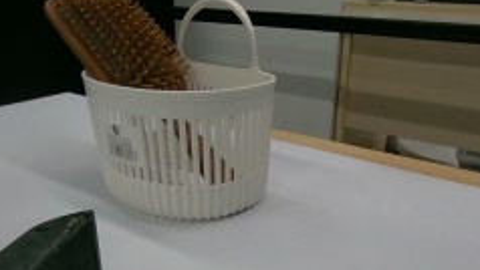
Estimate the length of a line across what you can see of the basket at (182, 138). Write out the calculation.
True size: about 13.8 cm
Opposite edges: (96, 132), (273, 94)
Size in the image = sqrt((273 - 96)^2 + (132 - 94)^2) = 181 px
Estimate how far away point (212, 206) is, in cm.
33.2
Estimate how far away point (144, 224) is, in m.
0.333
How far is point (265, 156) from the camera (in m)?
0.348
